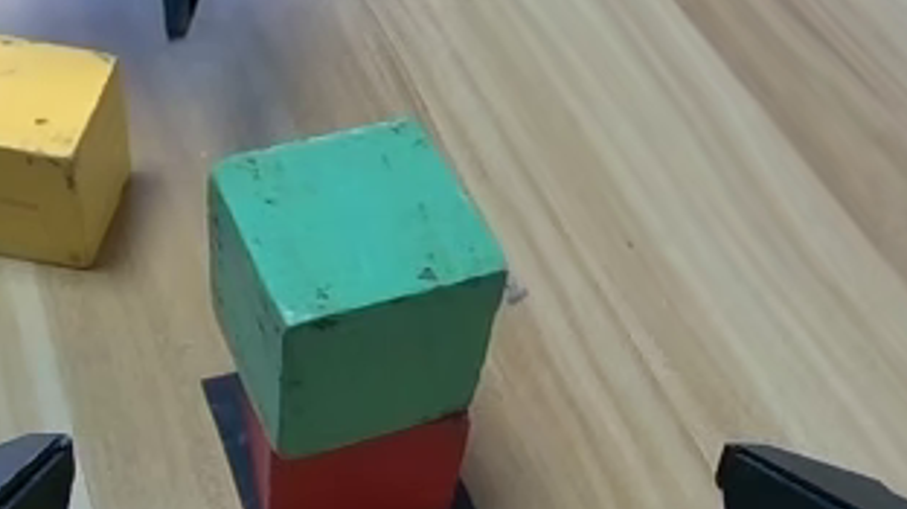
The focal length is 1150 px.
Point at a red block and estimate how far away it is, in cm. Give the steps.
Pixel: (361, 484)
Opposite edges: (255, 471), (458, 485)
Apparent size = √((458 − 255)² + (485 − 471)²) = 203 px
Physical size ≈ 4.2 cm
Distance from the camera = focal length × physical size ÷ apparent size = 1150 × 4.2 ÷ 203 = 23.8 cm
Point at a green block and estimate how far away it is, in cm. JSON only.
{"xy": [361, 283], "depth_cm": 18.8}
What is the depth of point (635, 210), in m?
0.31
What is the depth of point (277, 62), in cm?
33.5
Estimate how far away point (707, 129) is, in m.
0.33
